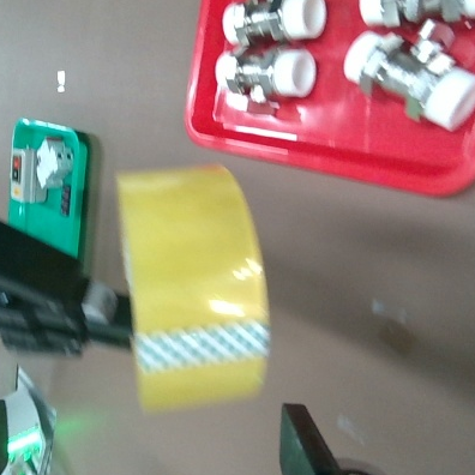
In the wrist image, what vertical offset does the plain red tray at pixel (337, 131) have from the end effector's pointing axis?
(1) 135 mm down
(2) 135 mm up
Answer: (2) 135 mm up
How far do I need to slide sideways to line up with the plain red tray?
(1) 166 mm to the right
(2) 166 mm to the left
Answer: (1) 166 mm to the right
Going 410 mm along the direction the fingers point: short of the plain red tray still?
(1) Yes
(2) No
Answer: (2) No
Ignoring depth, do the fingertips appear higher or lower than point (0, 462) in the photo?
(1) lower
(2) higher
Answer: (2) higher
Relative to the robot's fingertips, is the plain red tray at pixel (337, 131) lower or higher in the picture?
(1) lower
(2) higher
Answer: (2) higher
